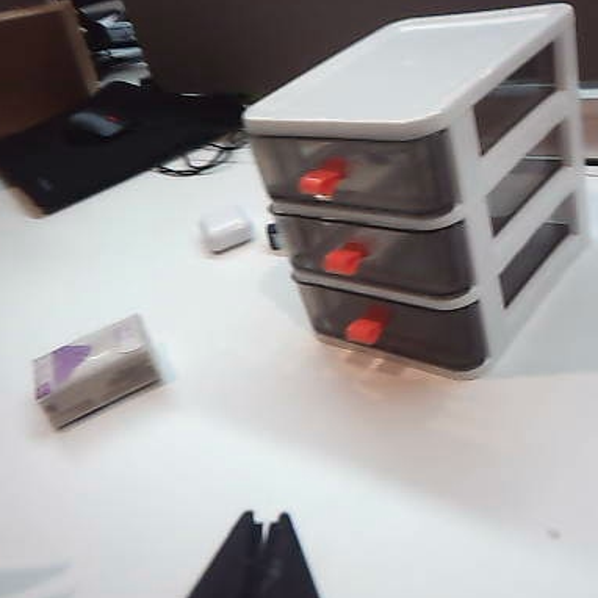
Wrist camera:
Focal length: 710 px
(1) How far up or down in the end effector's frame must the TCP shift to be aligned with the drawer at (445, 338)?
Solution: Down by 16.0 cm.
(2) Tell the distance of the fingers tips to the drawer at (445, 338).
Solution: 30.8 cm.
